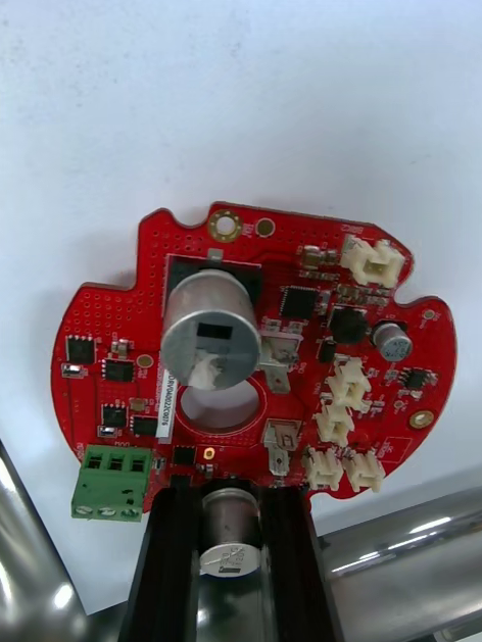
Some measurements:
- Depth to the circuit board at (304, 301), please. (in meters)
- 0.082 meters
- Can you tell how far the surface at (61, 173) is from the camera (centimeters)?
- 7.7 centimeters
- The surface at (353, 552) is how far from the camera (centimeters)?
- 13.6 centimeters
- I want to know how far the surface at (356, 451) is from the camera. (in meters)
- 0.104 meters
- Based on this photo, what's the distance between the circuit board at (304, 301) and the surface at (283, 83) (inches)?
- 1.7 inches
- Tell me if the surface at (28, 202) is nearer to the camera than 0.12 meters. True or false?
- true
